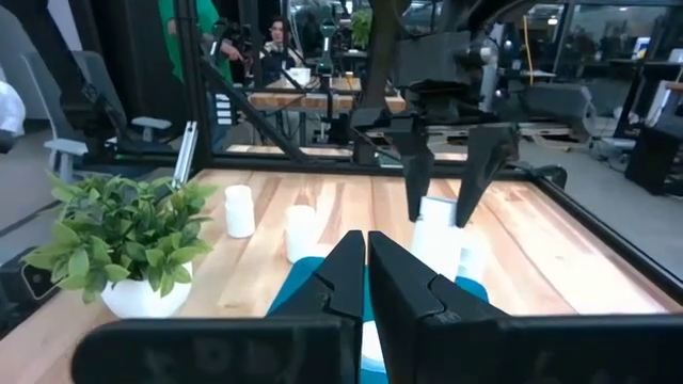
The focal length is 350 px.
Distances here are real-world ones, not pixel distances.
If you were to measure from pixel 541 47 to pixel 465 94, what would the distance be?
5.10 m

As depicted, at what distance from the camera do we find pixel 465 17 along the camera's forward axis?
11.01 inches

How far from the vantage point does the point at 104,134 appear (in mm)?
767

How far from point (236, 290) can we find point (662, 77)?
469.9 cm

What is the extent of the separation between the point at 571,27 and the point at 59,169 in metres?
5.41

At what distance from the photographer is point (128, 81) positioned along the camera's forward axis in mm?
2940

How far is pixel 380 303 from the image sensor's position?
0.09 metres

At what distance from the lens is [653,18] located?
160.28 inches

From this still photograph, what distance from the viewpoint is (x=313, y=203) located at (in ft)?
2.07

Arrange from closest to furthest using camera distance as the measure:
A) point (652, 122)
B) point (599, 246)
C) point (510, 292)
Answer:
point (510, 292), point (599, 246), point (652, 122)

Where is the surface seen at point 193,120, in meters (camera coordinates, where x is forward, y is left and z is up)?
(0.729, 0.306, 0.146)

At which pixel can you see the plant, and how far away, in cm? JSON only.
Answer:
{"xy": [117, 228], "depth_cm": 31.5}

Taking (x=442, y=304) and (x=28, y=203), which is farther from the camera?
(x=28, y=203)

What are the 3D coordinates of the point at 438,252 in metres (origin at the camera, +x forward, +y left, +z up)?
(0.278, -0.079, -0.050)

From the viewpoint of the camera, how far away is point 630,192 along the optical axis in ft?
9.37

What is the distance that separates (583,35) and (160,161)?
5.26 metres

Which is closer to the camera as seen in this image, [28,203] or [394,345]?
[394,345]

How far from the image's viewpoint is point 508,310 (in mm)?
389
